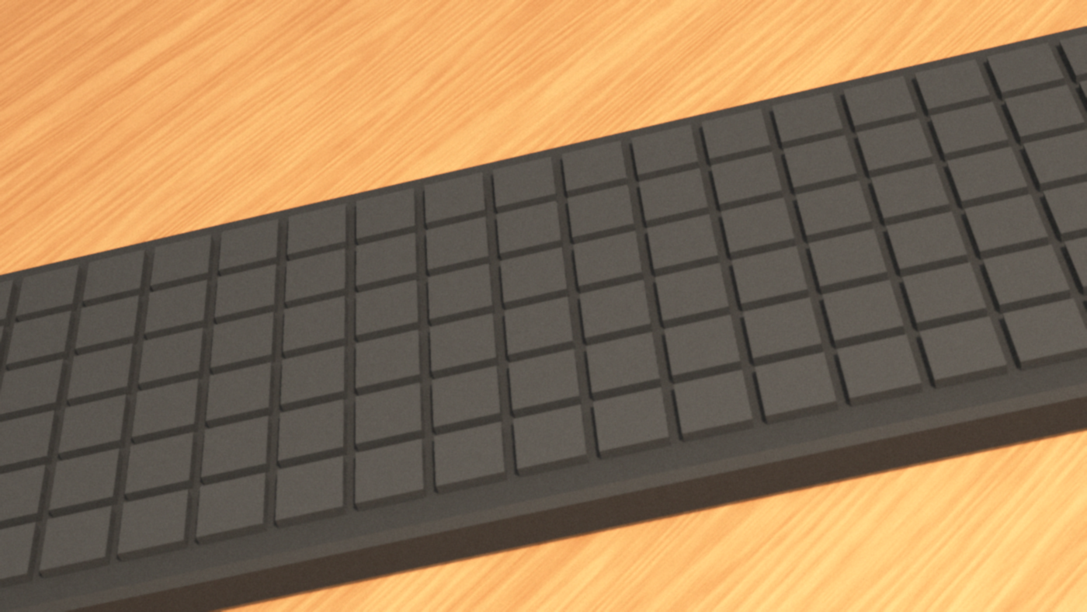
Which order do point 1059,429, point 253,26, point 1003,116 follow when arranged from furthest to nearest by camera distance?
1. point 253,26
2. point 1003,116
3. point 1059,429

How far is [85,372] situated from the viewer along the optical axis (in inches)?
19.87

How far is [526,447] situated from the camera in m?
0.449

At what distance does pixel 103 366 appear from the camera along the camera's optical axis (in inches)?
19.87

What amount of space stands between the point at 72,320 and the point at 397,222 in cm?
9.1

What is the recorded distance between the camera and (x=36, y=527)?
1.536 feet

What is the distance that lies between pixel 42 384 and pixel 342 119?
13.4 centimetres

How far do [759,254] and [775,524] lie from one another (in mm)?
73

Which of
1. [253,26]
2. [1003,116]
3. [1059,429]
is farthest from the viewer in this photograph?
[253,26]

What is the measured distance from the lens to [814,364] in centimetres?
44.7

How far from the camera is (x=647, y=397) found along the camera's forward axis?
17.78 inches

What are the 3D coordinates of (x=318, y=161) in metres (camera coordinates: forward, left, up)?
(0.578, 0.066, 0.042)

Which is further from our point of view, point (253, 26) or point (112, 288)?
point (253, 26)

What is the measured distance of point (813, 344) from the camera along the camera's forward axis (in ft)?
1.482

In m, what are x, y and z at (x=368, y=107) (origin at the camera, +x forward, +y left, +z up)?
(0.593, 0.053, 0.060)

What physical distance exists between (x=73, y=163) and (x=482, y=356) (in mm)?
194

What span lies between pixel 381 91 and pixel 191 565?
19.5cm

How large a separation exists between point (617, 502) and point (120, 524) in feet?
0.392

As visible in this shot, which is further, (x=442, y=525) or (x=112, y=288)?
(x=112, y=288)

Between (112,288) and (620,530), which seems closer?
(620,530)

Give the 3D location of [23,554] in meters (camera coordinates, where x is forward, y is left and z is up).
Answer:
(0.461, 0.122, -0.058)

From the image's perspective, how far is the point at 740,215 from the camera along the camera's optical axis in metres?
0.491

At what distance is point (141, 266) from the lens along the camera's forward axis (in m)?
0.532
